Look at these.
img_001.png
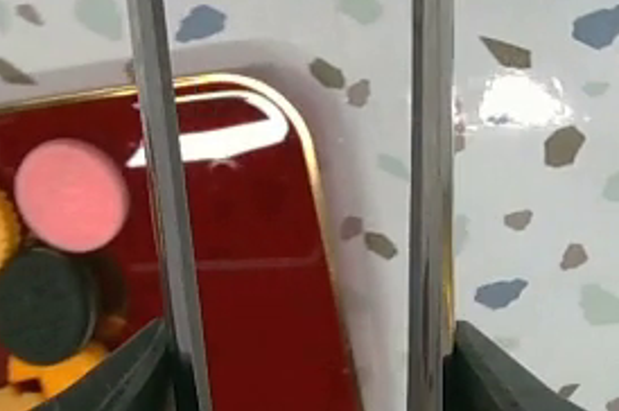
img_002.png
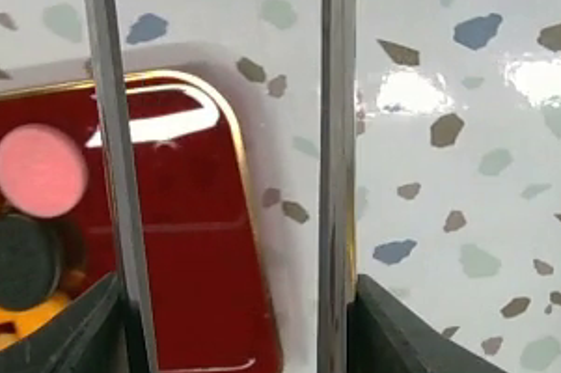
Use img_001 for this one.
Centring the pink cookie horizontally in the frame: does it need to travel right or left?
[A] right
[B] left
A
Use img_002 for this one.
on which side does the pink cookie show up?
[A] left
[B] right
A
